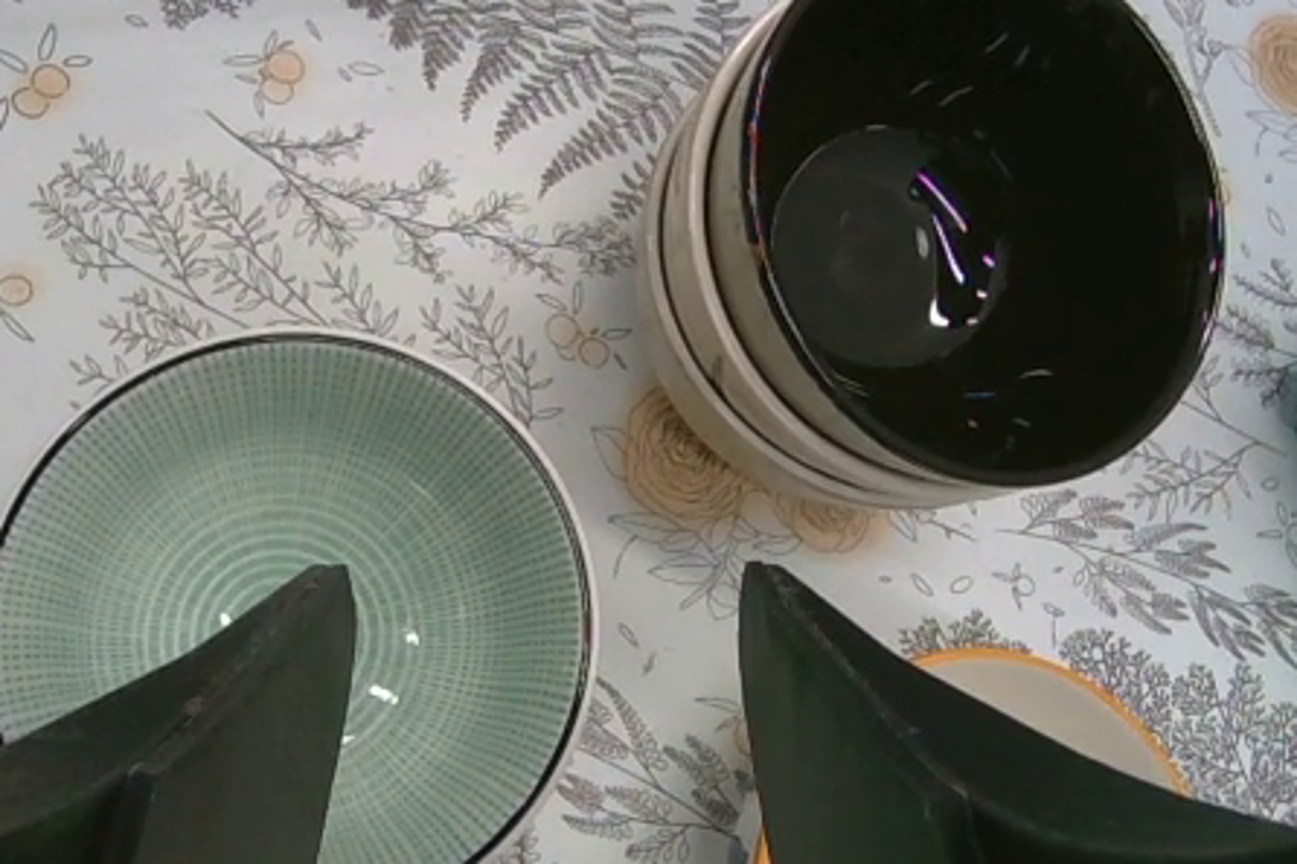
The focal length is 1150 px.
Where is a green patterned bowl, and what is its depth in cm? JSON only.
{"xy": [266, 455], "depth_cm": 24.9}
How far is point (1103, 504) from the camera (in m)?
0.334
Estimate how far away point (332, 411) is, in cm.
24.3
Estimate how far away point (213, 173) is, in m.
0.302
